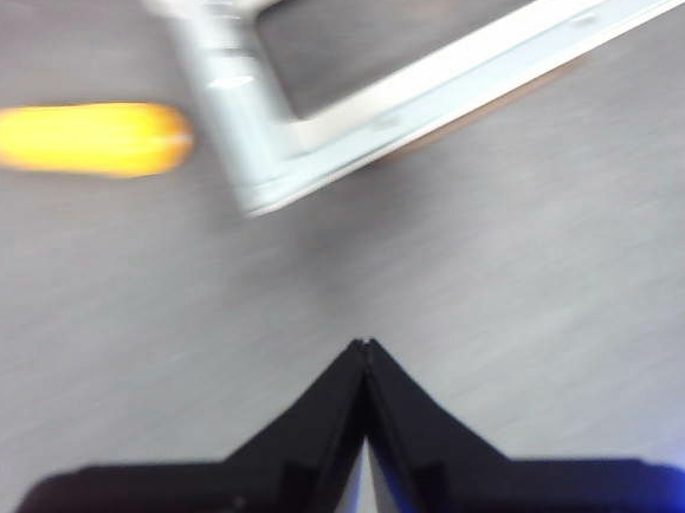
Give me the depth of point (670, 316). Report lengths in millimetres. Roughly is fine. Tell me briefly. Looks like 304 millimeters.
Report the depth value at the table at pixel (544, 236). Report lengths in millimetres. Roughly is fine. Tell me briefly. About 323 millimeters from the camera.
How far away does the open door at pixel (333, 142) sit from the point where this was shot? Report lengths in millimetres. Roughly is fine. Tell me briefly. Estimated at 315 millimeters.
